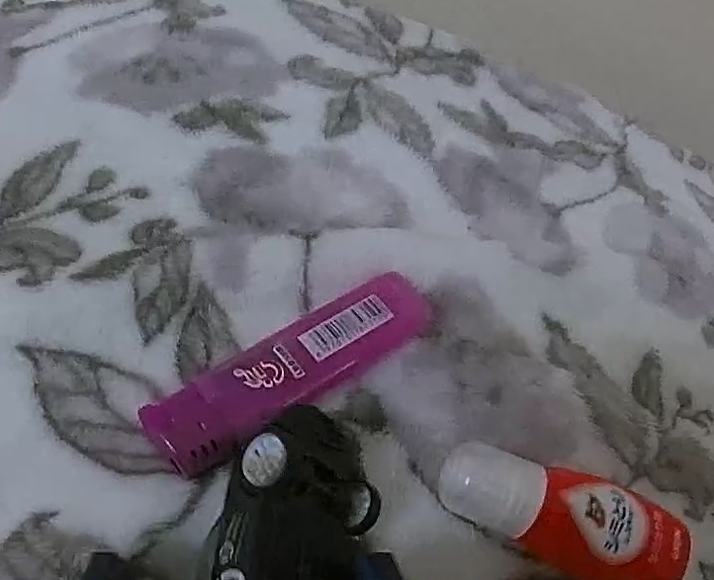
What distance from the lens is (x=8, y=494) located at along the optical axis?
0.11 meters

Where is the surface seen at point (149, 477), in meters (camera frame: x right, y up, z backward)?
(-0.047, -0.042, -0.127)

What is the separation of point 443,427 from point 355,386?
2.6 centimetres

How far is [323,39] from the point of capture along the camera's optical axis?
247 millimetres

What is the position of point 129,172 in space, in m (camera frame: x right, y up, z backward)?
(-0.068, 0.038, -0.176)

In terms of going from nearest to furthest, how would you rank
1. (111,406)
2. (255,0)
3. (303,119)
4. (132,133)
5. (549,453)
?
(111,406)
(549,453)
(132,133)
(303,119)
(255,0)

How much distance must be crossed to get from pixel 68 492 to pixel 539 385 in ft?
0.43

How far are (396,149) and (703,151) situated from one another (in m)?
0.23

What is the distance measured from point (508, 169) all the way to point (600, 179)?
5.1 cm

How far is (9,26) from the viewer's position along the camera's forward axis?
0.21 m

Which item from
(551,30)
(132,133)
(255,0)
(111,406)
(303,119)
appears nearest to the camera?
(111,406)

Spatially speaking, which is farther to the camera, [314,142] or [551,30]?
[551,30]

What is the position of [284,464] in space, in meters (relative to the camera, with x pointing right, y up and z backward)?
(-0.014, -0.035, -0.118)

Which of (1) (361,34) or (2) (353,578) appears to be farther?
(1) (361,34)

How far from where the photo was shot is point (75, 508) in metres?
0.12

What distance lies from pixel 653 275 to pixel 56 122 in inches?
8.85

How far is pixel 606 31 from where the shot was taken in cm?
28.8

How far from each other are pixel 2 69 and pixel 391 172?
0.488ft

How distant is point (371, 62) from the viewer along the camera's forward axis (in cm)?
24.5

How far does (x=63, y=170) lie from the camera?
0.17 metres

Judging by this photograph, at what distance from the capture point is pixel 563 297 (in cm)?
19.8

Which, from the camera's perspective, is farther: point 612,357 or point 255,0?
point 255,0

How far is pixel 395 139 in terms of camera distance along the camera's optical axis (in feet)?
0.71
